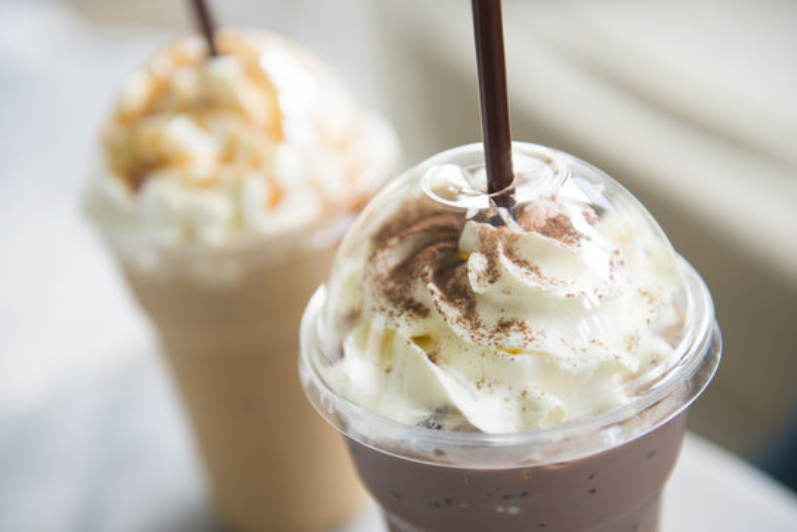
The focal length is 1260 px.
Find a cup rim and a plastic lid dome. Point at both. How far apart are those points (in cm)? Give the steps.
Cup rim: at (657, 395), depth ≈ 29.9 cm
Plastic lid dome: at (504, 300), depth ≈ 30.2 cm
Offset across the image ≈ 4.2 cm
Depth offset = 30.2 − 29.9 = 0.3 cm
Distance = √(offset across the image² + depth offset²) = √(4.2² + 0.3²) = 4.2 cm
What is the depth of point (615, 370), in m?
0.30
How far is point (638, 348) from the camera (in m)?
0.30
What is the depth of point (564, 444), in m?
0.29
